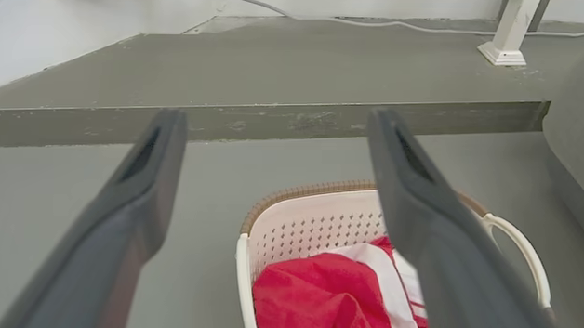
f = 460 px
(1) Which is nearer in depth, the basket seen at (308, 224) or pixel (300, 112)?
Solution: the basket seen at (308, 224)
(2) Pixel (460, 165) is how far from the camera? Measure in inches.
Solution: 31.0 inches
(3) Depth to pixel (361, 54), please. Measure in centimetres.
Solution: 89.2 centimetres
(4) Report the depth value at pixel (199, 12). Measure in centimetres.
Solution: 97.2 centimetres
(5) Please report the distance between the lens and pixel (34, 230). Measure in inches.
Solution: 24.0 inches
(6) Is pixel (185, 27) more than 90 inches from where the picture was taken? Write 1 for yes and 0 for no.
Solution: 0
